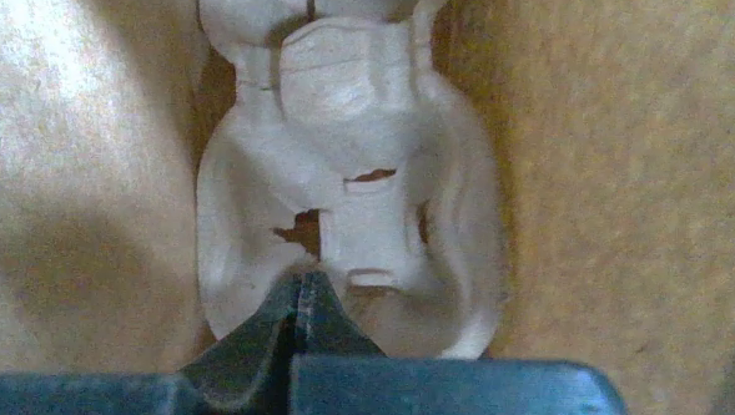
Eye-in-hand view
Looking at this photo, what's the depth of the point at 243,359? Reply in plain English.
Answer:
Estimated at 8.3 cm.
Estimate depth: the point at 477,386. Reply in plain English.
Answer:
Close to 3.3 cm.
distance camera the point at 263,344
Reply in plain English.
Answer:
Looks like 9.0 cm.
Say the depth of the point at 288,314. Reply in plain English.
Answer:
About 10.6 cm.
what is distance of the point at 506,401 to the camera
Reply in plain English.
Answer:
Approximately 3.3 cm.
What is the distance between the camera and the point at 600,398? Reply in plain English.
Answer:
Roughly 3.4 cm.
